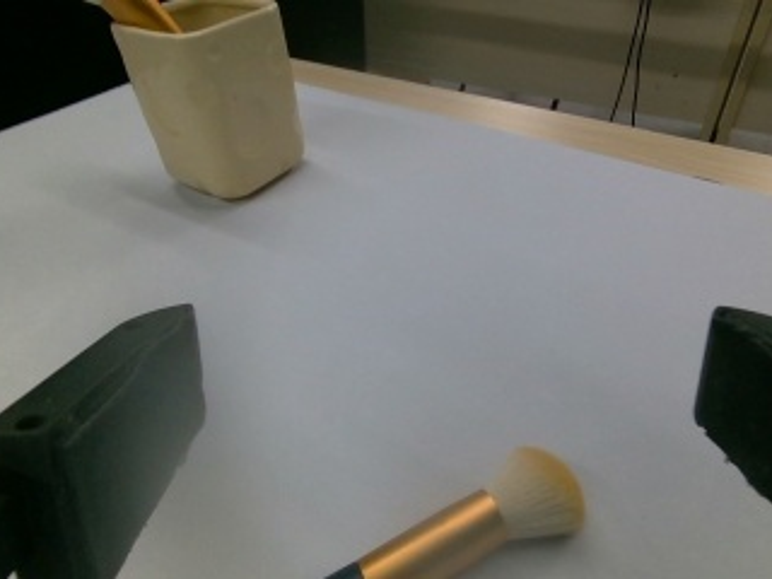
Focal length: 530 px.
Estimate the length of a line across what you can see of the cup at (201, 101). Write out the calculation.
Physical span ≈ 9.9 cm
Edges: (144, 122), (290, 69)
Apparent span = √((290 − 144)² + (122 − 69)²) = 155 px
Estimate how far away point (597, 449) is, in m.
0.20
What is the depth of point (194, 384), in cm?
8.6
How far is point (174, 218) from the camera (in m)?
0.34
